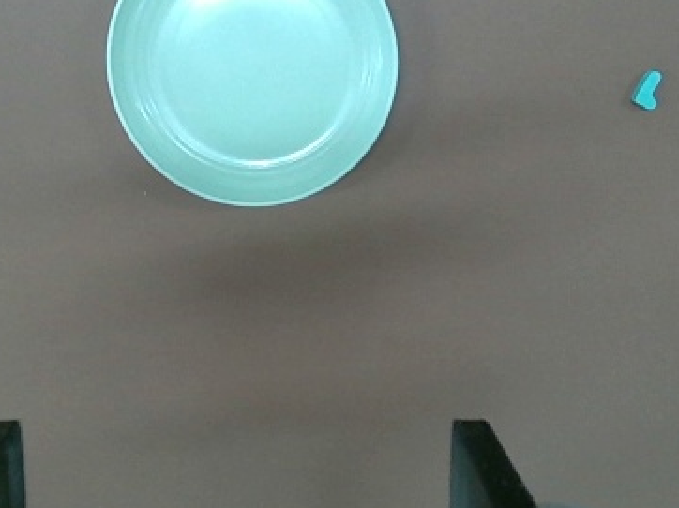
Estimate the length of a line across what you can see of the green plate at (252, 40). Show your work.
True size ≈ 19.6 cm
Edge pixels: (107, 59), (396, 59)
Size in the image = 396 − 107 = 289 px
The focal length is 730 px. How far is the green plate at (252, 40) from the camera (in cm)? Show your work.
Depth = focal length × true size / size in the image = 730 × 19.6 / 289 = 49.5 cm
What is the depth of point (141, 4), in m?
0.491
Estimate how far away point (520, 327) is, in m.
0.555
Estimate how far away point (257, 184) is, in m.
0.515
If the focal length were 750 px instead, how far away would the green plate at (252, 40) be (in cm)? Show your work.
Depth = focal length × true size / size in the image = 750 × 19.6 / 289 = 50.9 cm
